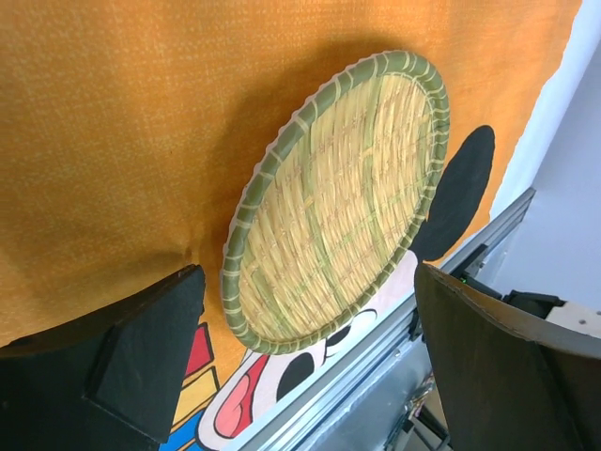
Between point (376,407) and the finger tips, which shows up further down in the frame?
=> Point (376,407) is further down in the frame.
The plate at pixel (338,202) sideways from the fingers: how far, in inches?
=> Close to 0.7 in right.
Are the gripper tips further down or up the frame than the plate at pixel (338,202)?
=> In the frame, the gripper tips appear further down.
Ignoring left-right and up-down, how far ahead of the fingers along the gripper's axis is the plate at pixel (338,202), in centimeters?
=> About 6.4 cm along the axis.
